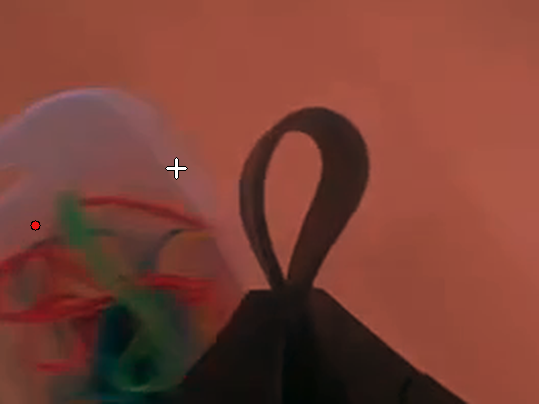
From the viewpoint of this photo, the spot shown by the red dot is 9.5 in away.
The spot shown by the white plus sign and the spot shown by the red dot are 2.3 in apart.
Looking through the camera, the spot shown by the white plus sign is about 9.5 in away.
